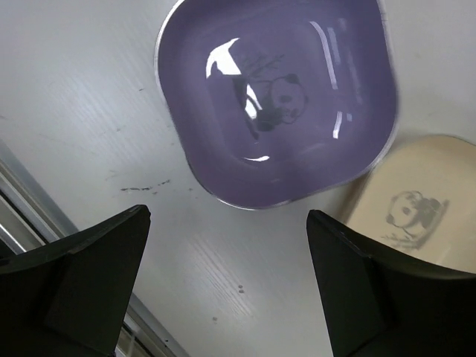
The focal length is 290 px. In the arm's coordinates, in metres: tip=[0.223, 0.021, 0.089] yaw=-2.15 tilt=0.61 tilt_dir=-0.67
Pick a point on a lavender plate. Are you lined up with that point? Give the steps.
Lavender plate: pixel (278, 87)
Spot straight below the gripper: (224, 177)
Gap right in the image ≈ 0.041 m
Gap up in the image ≈ 0.066 m
Image right, in the arm's axes = (cos(yaw), sin(yaw)) = (cos(-2.15), sin(-2.15)) = (-0.547, -0.837)
Image up, in the arm's axes = (-sin(yaw), cos(yaw)) = (0.837, -0.547)
Move = gap right · image right + gap up · image up = 0.041 · (-0.547, -0.837) + 0.066 · (0.837, -0.547) = (0.033, -0.070) m
Target = tip + move = (0.223, 0.021) + (0.033, -0.070) = (0.256, -0.049) m
Length of the move = √(0.033² + (-0.070)²) = 0.077 m
Lined up (within 0.02 m)? 0.077 ≥ 0.02, so no
